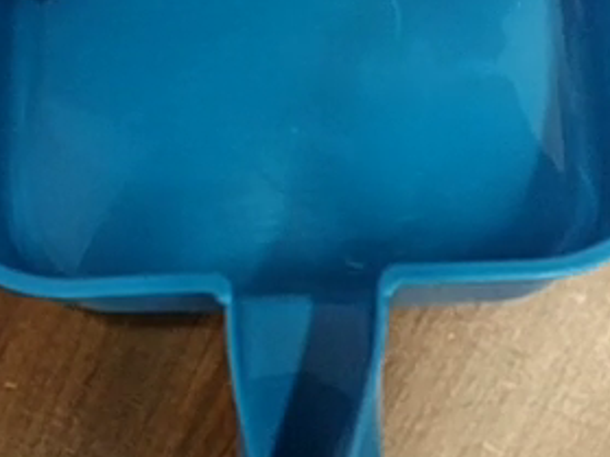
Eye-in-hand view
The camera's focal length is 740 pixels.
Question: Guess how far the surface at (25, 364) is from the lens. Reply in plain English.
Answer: Roughly 0.139 m.

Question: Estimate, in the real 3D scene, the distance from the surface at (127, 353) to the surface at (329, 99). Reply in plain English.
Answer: ~0.062 m

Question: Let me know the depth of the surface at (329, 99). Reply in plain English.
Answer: Looks like 0.130 m.

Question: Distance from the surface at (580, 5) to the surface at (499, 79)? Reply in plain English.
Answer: 0.024 m or so.

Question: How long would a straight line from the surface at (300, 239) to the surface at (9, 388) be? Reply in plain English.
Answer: Around 0.068 m, point to point.

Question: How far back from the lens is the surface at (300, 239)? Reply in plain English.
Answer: Somewhere near 0.124 m.

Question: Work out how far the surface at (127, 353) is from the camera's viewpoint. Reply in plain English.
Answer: 0.140 m or so.

